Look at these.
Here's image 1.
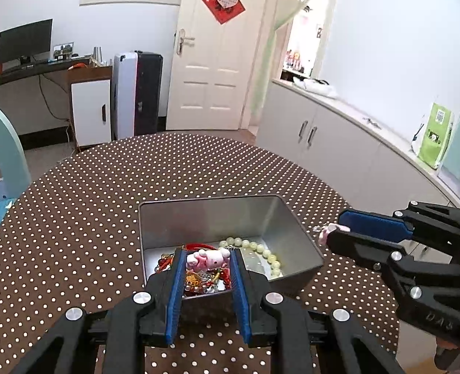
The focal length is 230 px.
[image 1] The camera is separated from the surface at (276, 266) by 0.230 m.
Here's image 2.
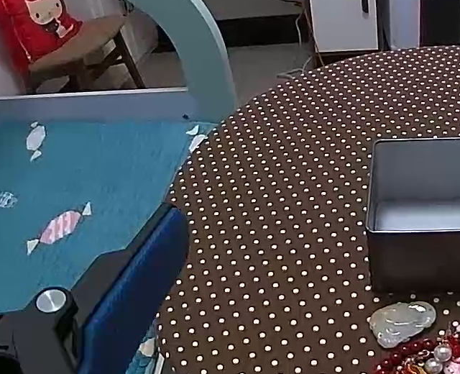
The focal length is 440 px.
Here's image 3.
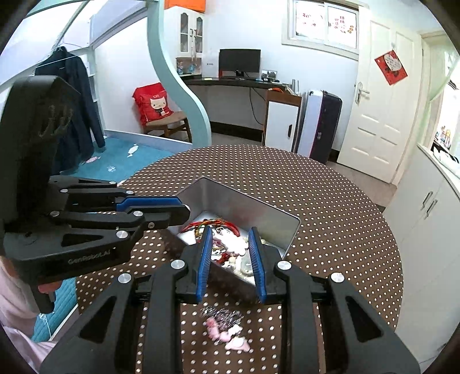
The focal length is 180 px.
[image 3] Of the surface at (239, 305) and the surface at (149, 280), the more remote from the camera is the surface at (239, 305).
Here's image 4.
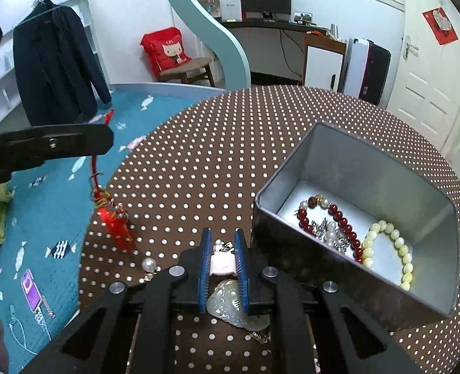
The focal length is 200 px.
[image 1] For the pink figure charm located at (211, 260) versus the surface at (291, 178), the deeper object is the surface at (291, 178).
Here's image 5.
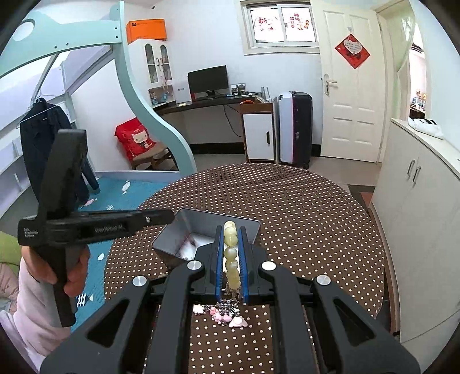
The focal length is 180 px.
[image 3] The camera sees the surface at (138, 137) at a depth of 1.090 m.
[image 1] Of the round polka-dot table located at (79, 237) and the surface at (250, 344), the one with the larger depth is the round polka-dot table located at (79, 237).
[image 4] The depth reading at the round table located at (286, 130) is 0.239 m.
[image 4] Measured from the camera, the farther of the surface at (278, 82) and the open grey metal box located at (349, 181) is the surface at (278, 82).
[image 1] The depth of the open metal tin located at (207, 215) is 0.215 m.
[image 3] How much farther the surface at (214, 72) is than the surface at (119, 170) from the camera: 1.064 m.
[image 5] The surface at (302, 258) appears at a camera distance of 0.257 m.
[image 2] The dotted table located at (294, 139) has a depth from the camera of 0.458 m.
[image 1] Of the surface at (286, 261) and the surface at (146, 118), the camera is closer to the surface at (286, 261).
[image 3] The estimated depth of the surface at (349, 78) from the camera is 1.327 m.
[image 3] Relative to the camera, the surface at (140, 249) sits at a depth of 0.220 m.
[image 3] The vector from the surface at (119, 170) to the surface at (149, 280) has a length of 1.012 m.
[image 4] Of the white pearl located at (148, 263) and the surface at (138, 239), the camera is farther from the surface at (138, 239).
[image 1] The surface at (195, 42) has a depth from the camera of 1.722 m.
